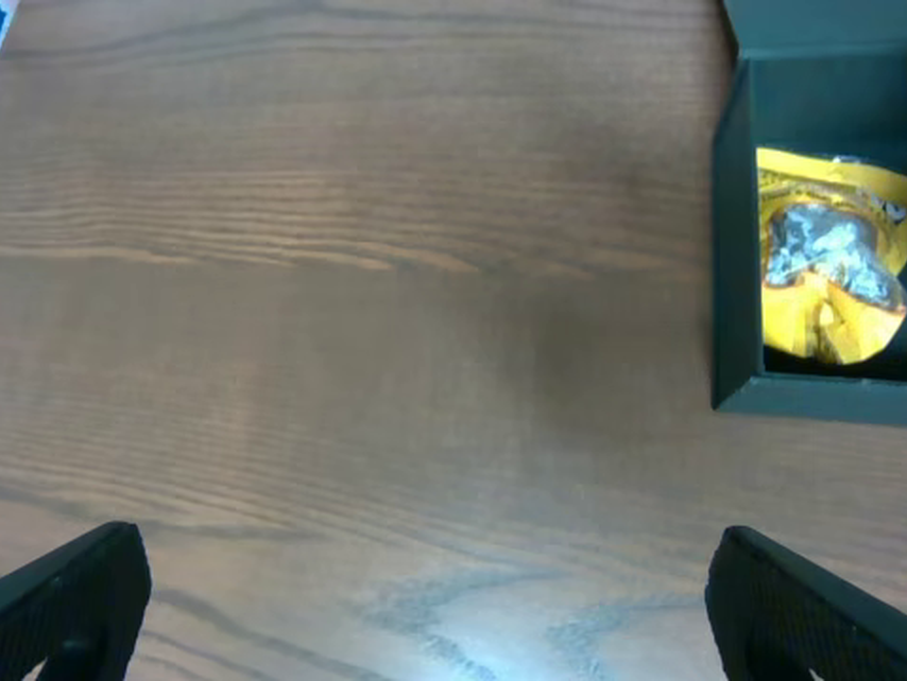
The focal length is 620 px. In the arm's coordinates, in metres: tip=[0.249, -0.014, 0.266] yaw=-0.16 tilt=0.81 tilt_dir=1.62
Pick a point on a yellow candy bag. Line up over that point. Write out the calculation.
Yellow candy bag: pixel (843, 216)
Where the gripper would land: (520, 555)
Offset right in the picture: about 0.177 m
Offset up in the picture: about 0.168 m
Picture right, in the arm's axes = (cos(yaw), sin(yaw)) = (cos(-0.16), sin(-0.16)) = (0.987, -0.159)
Picture up, in the arm's axes = (-sin(yaw), cos(yaw)) = (0.159, 0.987)
Move = offset right * picture right + offset up * picture up = 0.177 * (0.987, -0.159) + 0.168 * (0.159, 0.987) = (0.201, 0.138) m
Target = tip + move = (0.249, -0.014) + (0.201, 0.138) = (0.450, 0.124) m
Length of the move = sqrt(0.201^2 + 0.138^2) = 0.244 m
Lined up already (within 0.02 m)? 0.244 >= 0.02, so no
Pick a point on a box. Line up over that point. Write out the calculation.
Box: pixel (864, 76)
Where the gripper would land: (520, 555)
Offset right in the picture: about 0.199 m
Offset up in the picture: about 0.246 m
Picture right, in the arm's axes = (cos(yaw), sin(yaw)) = (cos(-0.16), sin(-0.16)) = (0.987, -0.159)
Picture up, in the arm's axes = (-sin(yaw), cos(yaw)) = (0.159, 0.987)
Move = offset right * picture right + offset up * picture up = 0.199 * (0.987, -0.159) + 0.246 * (0.159, 0.987) = (0.236, 0.211) m
Target = tip + move = (0.249, -0.014) + (0.236, 0.211) = (0.485, 0.197) m
Length of the move = sqrt(0.236^2 + 0.211^2) = 0.317 m
Lined up already (within 0.02 m)? 0.317 >= 0.02, so no
